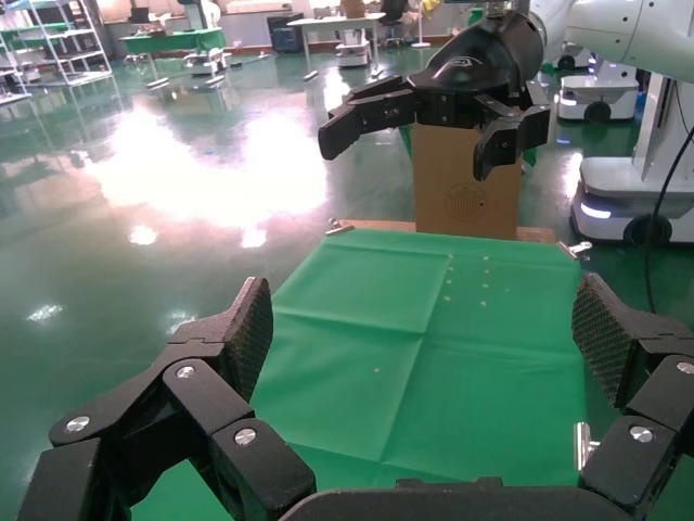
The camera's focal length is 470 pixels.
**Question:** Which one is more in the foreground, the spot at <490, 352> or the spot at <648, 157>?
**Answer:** spot at <490, 352>

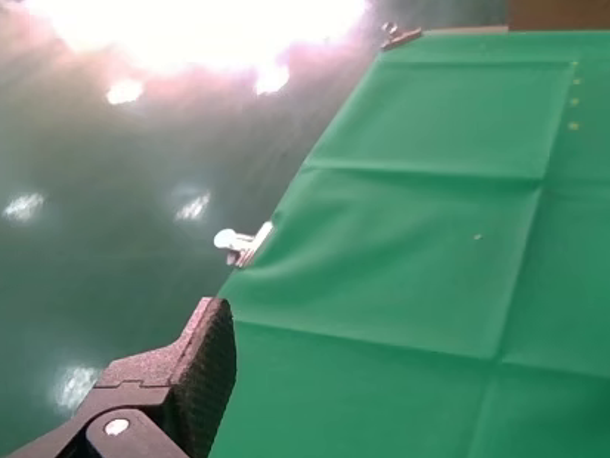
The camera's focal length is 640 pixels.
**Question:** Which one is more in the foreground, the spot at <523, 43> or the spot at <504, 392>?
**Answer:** spot at <504, 392>

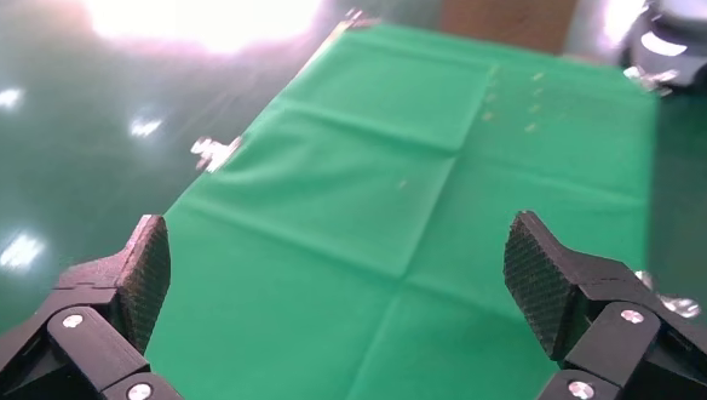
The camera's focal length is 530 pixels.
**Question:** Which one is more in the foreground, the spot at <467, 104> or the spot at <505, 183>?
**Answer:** spot at <505, 183>

